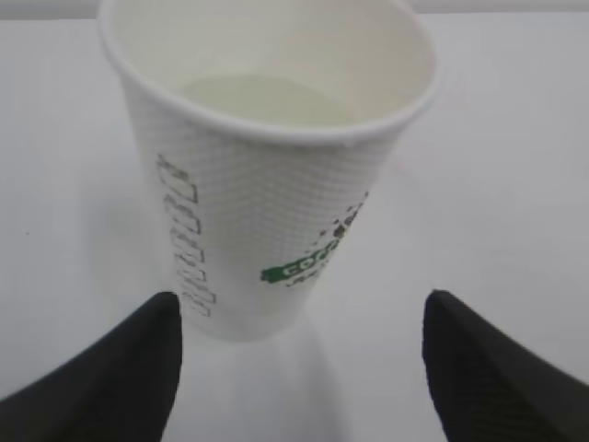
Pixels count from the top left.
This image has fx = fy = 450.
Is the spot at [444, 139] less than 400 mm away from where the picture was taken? Yes
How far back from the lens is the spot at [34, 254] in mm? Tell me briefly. The spot at [34, 254] lies at roughly 195 mm from the camera.
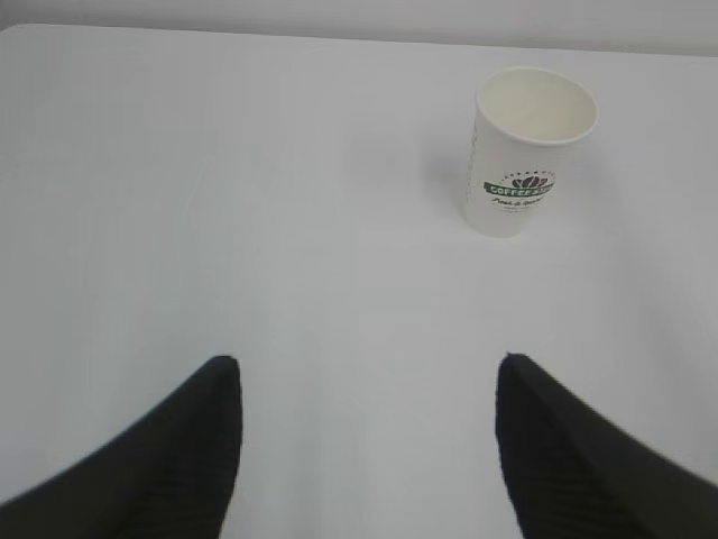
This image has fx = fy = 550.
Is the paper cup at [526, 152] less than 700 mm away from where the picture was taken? Yes
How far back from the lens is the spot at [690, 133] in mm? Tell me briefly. The spot at [690, 133] lies at roughly 575 mm from the camera.
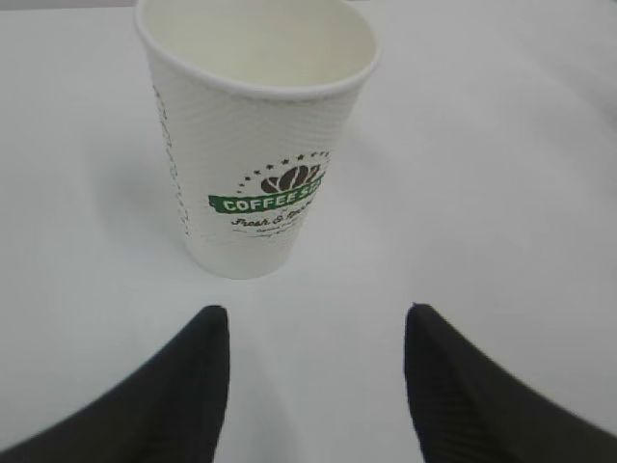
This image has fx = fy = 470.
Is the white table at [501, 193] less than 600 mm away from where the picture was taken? Yes
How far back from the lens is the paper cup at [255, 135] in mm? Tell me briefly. The paper cup at [255, 135] lies at roughly 156 mm from the camera.
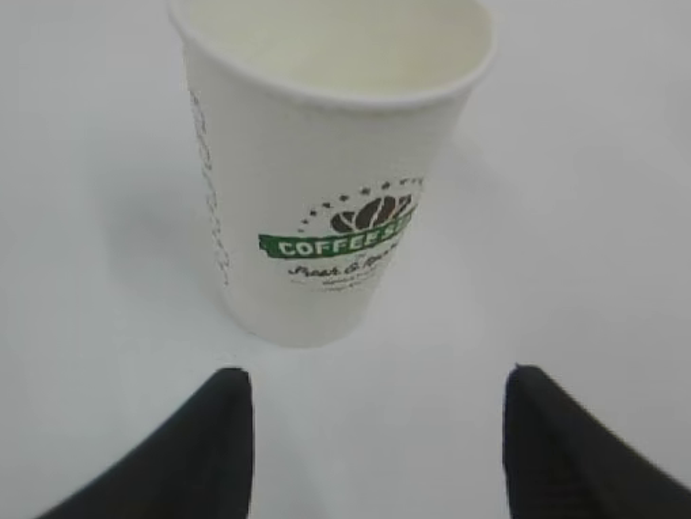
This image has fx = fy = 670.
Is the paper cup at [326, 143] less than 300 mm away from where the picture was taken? Yes
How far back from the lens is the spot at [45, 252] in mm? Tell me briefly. The spot at [45, 252] lies at roughly 257 mm from the camera.
